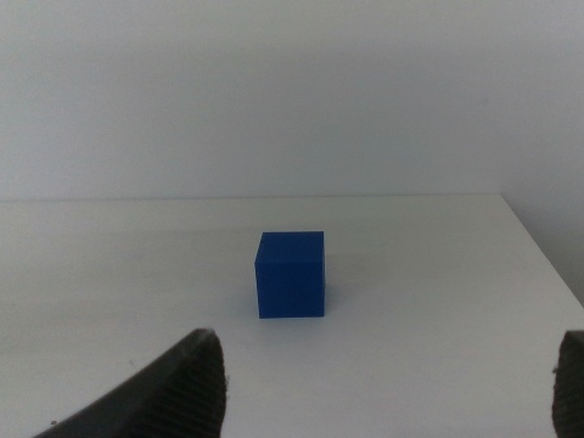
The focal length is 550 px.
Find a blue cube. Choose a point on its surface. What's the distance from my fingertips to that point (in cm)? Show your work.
Where the fingertips would meet: at (389, 370), depth ≈ 11.9 cm
Blue cube: at (288, 259), depth ≈ 40.7 cm
Forward = object depth − fingertip depth = 40.7 − 11.9 = 28.8 cm
Right of the fingertips ≈ -5.7 cm
Down from the fingertips ≈ -0.4 cm
Straight-line distance = √(forward² + right² + down²) = √(28.8² + (-5.7)² + (-0.4)²) = 29.4 cm
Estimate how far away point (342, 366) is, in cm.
37.4
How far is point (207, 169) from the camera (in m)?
0.642
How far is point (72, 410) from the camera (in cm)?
33.7
